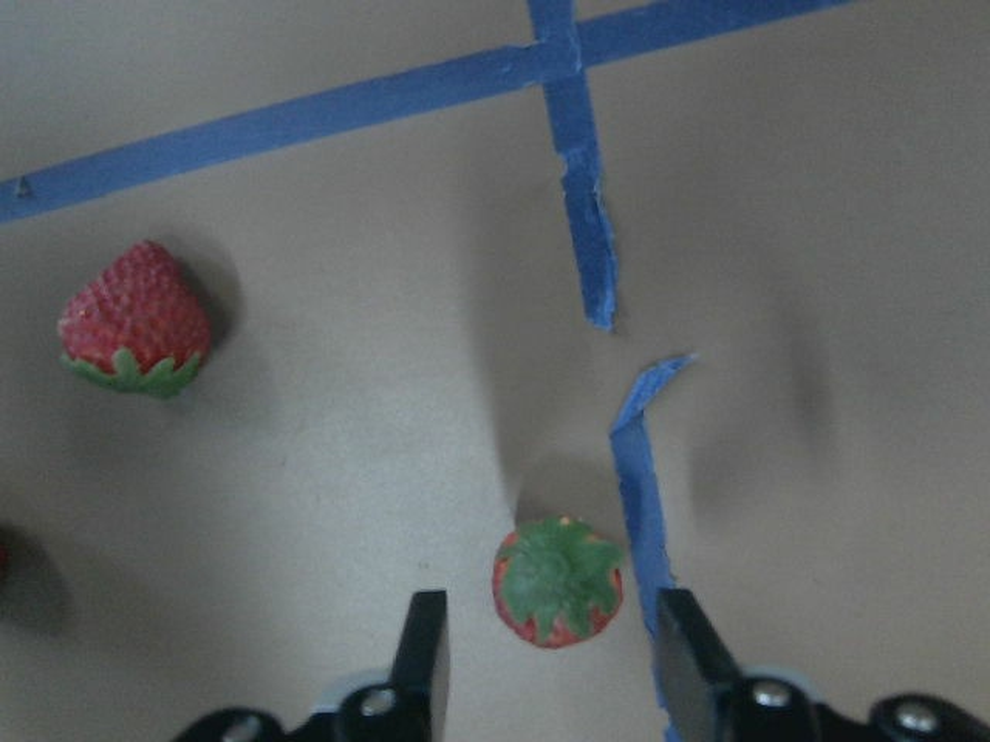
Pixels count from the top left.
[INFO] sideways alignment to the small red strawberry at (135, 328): 9 cm left.
